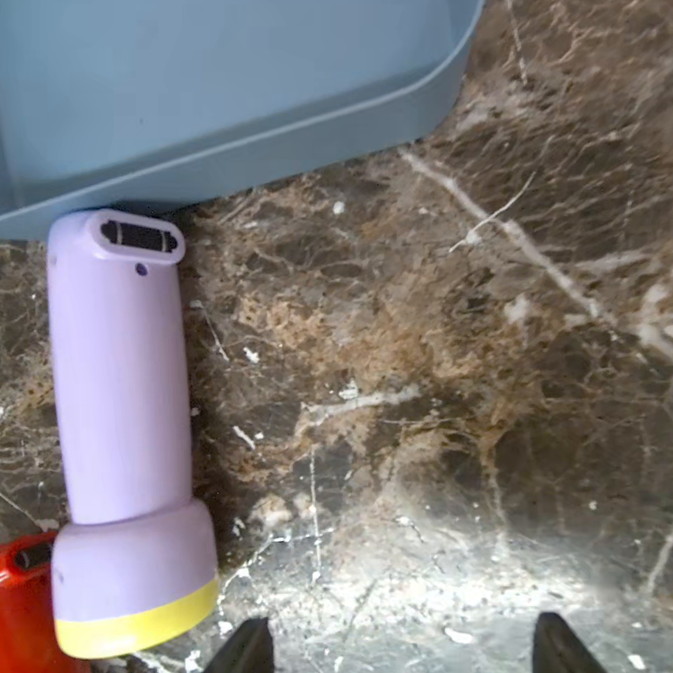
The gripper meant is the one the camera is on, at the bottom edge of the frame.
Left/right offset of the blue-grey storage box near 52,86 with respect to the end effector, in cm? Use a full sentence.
Lining my fingers up with the blue-grey storage box near 52,86 takes a sideways move of 13.0 cm to the left.

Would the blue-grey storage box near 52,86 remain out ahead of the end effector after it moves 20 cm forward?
No.

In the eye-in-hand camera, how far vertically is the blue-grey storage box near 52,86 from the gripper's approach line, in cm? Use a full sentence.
The gripper-frame vertical offset from the gripper line to the blue-grey storage box near 52,86 comes out to 10.0 cm up.

